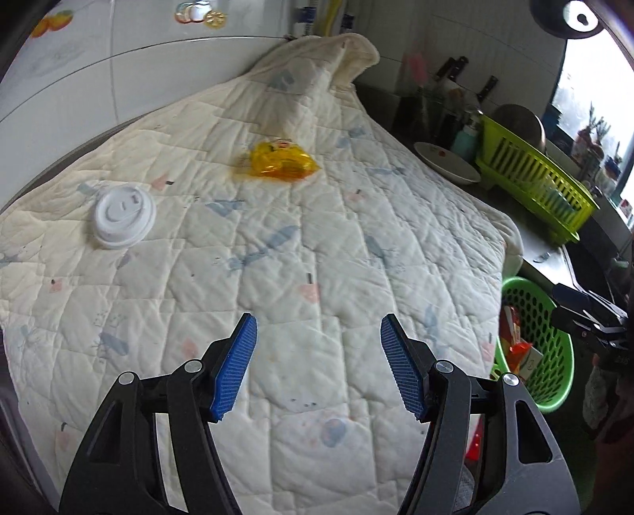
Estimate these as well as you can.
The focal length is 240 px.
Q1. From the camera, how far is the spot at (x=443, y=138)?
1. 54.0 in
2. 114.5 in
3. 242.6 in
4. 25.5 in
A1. 4.

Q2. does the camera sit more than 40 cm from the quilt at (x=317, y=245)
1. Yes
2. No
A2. 2.

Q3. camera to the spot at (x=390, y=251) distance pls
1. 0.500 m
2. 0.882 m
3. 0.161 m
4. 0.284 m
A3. 4.

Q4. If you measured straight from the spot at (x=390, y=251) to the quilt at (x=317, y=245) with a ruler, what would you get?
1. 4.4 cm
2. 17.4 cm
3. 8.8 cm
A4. 3.

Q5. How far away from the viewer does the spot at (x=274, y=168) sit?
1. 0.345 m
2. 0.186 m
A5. 1.

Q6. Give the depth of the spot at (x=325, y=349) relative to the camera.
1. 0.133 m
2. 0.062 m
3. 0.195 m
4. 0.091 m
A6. 3.

